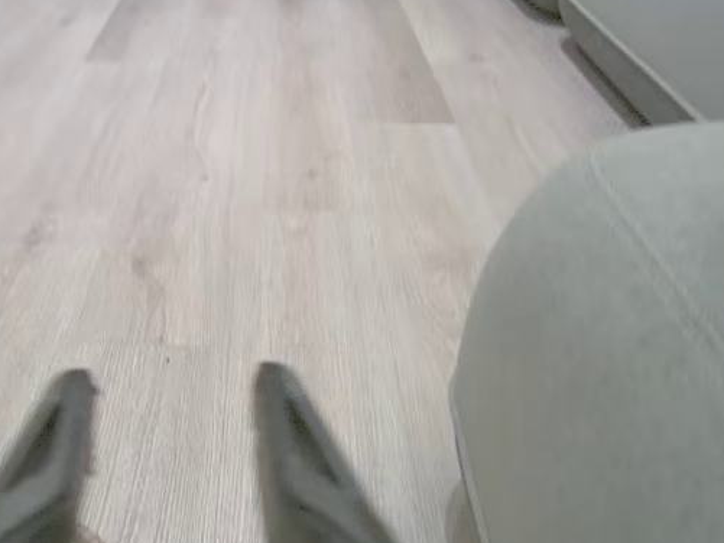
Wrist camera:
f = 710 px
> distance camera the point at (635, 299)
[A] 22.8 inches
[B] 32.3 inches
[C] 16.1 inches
[C]
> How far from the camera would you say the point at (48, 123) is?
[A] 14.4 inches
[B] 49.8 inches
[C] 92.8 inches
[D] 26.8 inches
[B]
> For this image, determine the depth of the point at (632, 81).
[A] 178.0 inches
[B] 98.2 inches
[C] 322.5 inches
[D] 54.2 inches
[D]
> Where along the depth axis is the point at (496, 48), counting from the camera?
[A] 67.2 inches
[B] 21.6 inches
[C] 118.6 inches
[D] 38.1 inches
[A]
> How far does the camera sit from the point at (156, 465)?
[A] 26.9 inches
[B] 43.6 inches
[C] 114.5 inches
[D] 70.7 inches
[A]
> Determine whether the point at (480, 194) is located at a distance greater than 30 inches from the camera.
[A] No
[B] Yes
[B]
